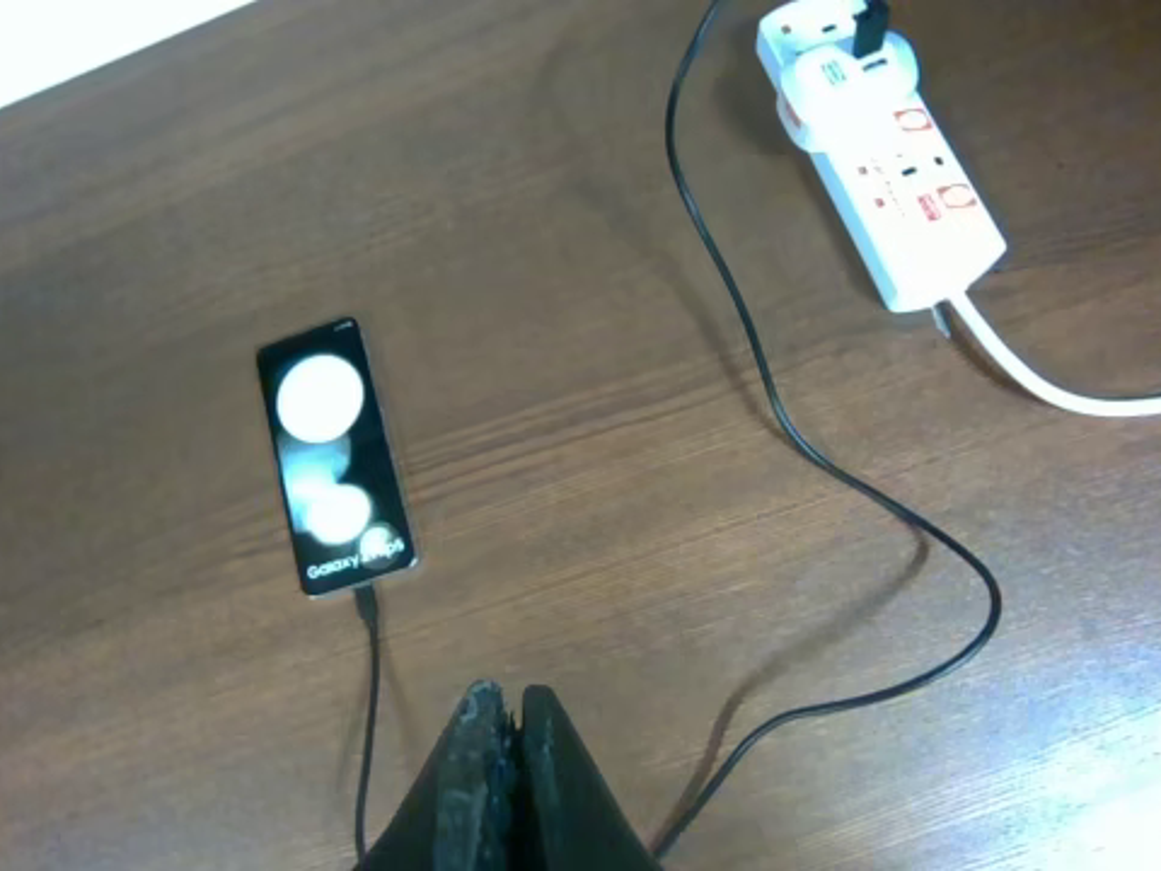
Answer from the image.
the phone seen at [349, 528] aperture needed (cm): 6.9
